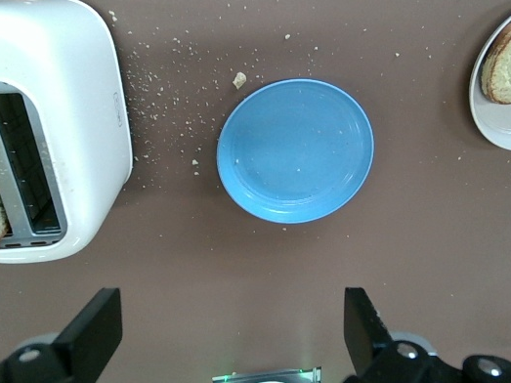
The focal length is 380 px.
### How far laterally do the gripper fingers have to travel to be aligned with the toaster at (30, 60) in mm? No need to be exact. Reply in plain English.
Close to 155 millimetres left.

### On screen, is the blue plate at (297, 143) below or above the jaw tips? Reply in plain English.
The blue plate at (297, 143) appears above the jaw tips in the camera image.

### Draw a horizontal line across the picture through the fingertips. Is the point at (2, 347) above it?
No.

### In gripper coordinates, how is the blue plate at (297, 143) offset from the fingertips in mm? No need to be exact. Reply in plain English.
60 millimetres right, 46 millimetres up and 328 millimetres forward in the hand's frame.

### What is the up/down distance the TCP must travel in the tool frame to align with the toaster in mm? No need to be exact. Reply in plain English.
Offset is 120 millimetres up.

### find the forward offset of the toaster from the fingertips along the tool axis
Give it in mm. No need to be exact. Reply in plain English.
119 millimetres or so.

